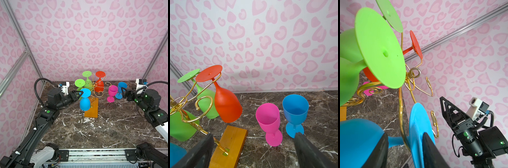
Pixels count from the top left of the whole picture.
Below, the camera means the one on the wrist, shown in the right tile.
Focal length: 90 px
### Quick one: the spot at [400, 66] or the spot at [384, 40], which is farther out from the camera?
The spot at [400, 66]

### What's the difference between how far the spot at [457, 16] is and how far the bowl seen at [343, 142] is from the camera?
About 57.5cm

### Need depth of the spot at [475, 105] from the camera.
About 37.2cm

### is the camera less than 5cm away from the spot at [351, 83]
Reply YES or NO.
NO

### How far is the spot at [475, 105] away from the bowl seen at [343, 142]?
About 38.6cm

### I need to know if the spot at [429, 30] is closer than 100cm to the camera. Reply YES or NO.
YES

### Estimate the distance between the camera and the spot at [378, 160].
About 5.7cm

